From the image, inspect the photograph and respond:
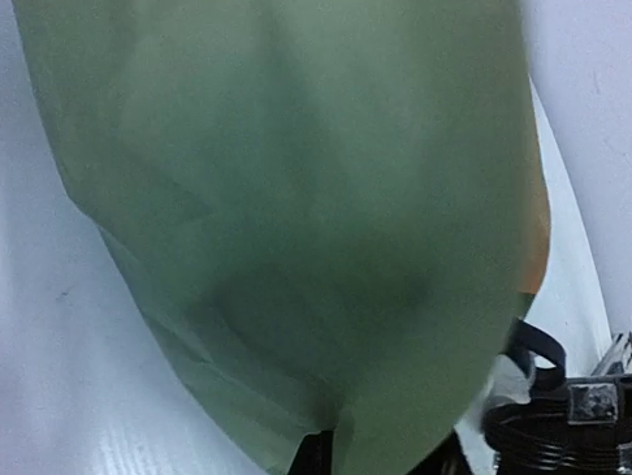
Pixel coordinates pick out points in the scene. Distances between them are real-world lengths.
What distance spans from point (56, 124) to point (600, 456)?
234 mm

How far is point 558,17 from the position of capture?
2.236 ft

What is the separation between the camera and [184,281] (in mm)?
157

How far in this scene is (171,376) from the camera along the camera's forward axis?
181mm

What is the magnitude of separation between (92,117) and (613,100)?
0.794m

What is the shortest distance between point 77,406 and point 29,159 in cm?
10.5

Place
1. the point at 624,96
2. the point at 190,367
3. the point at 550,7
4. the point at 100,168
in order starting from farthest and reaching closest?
the point at 550,7, the point at 624,96, the point at 190,367, the point at 100,168

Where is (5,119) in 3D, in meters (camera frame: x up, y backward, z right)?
(0.051, -0.159, -0.138)

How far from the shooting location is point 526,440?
0.128m

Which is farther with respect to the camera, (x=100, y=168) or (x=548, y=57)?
(x=548, y=57)

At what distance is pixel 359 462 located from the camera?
0.079m

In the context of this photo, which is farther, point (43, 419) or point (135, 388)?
point (135, 388)

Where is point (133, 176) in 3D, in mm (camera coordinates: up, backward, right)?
(22, -150, -66)

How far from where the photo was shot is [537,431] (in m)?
0.128

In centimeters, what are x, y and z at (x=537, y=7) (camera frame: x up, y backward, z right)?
(45.1, -71.1, 43.2)

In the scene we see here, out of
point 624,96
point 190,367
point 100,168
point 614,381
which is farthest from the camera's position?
point 624,96

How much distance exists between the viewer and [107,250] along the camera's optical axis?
17.8 cm

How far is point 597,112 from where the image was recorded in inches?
25.66

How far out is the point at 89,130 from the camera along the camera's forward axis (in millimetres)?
150

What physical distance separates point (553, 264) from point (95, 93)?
534 millimetres

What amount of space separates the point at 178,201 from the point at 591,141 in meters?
0.762

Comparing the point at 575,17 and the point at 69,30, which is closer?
the point at 69,30

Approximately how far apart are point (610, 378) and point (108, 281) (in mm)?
203
